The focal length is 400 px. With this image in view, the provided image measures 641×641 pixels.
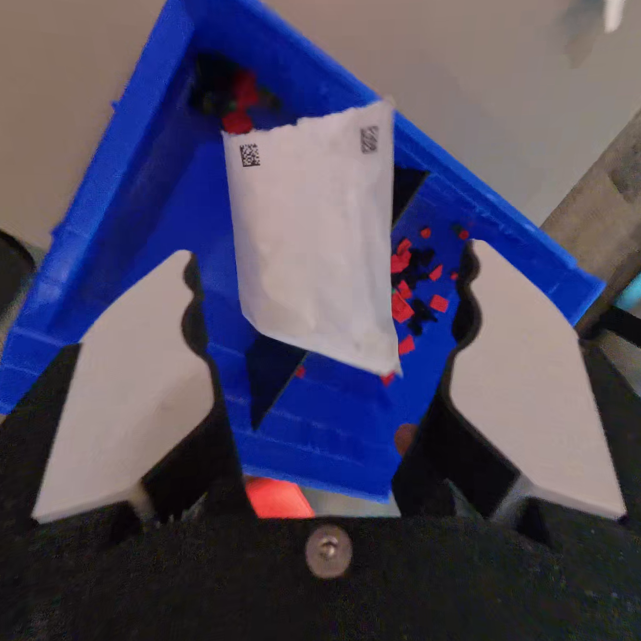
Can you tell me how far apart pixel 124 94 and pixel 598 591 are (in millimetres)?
233

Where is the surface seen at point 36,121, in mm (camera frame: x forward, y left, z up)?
(224, 162, 116)

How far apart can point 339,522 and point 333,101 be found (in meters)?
0.192

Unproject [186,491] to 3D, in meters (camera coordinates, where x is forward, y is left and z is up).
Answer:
(0.074, 0.023, -0.028)

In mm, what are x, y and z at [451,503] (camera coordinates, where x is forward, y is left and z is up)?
(60, -19, -26)

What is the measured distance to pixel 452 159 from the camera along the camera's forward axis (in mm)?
186

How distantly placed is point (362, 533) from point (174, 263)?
0.284ft

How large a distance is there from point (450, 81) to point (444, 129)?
0.032 metres

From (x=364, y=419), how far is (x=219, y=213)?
0.689 ft

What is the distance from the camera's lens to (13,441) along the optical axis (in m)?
0.072

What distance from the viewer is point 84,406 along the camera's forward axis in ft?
0.253

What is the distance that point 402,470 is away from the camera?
213 millimetres

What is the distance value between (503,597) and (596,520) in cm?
2.1

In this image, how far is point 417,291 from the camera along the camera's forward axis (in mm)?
341

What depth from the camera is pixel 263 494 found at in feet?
0.933

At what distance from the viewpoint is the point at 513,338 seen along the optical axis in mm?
86

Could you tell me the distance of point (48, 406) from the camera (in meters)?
0.077

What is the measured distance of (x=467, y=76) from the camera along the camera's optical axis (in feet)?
0.872
